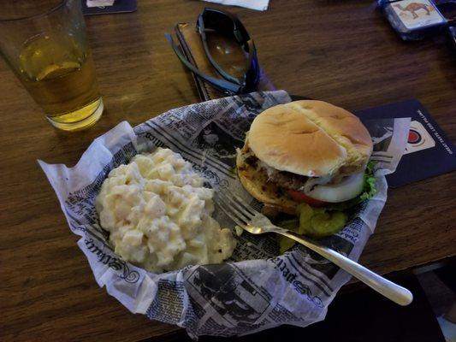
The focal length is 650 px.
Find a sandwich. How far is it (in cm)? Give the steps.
Pixel: (306, 158)
Edges: (238, 153), (371, 165)
Size in pixels = √((371 - 238)² + (165 - 153)²) = 134 px
True size ≈ 11.5 cm
Distance from the camera = focal length · true size / size in pixels = 650 · 11.5 / 134 = 55.8 cm
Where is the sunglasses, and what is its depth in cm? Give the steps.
Pixel: (233, 33)
Edges: (201, 13), (246, 92)
Size in pixels = √((246 - 201)² + (92 - 13)²) = 91 px
True size ≈ 9.6 cm
Distance from the camera = focal length · true size / size in pixels = 650 · 9.6 / 91 = 68.6 cm
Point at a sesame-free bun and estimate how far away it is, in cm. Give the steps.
Pixel: (310, 139)
Edges: (250, 132), (371, 146)
Size in pixels = √((371 - 250)² + (146 - 132)²) = 122 px
True size ≈ 10.5 cm
Distance from the camera = focal length · true size / size in pixels = 650 · 10.5 / 122 = 55.9 cm
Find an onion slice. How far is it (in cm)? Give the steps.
Pixel: (338, 189)
Edges: (305, 194), (364, 184)
Size in pixels = √((364 - 305)² + (194 - 184)²) = 60 px
True size ≈ 5.0 cm
Distance from the camera = focal length · true size / size in pixels = 650 · 5.0 / 60 = 54.2 cm
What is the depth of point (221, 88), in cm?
62.7
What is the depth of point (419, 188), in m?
0.591
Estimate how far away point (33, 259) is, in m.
0.514
